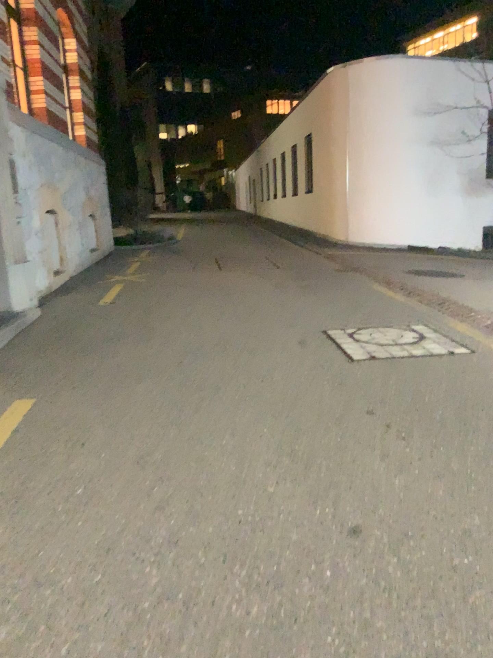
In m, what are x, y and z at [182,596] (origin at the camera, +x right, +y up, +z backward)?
(-0.23, -0.99, -1.98)

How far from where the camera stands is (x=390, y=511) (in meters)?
2.49

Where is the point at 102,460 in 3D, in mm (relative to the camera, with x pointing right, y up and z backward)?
(-795, -770, -3043)

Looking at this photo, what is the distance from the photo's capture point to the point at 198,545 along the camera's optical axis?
2.28 m

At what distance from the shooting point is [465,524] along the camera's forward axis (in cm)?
239

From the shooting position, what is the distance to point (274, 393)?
4.02 metres

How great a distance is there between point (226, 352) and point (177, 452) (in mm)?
1943

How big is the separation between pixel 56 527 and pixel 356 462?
1.54m

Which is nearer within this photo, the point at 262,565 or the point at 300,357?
the point at 262,565

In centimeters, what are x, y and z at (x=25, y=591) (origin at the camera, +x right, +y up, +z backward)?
(-82, -101, -205)

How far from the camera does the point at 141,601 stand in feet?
6.42

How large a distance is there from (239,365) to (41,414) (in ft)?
5.41

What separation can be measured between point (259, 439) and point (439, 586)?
1.41 m

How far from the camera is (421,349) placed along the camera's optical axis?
4.71 m

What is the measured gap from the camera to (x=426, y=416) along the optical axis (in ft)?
11.6

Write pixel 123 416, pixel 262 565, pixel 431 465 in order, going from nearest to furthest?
1. pixel 262 565
2. pixel 431 465
3. pixel 123 416

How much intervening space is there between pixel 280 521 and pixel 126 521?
690 mm

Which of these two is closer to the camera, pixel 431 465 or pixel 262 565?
pixel 262 565

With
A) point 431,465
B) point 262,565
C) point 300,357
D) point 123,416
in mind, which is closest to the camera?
point 262,565

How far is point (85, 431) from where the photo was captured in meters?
3.43

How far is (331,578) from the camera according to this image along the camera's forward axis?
2088 mm

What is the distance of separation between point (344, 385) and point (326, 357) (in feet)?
2.19
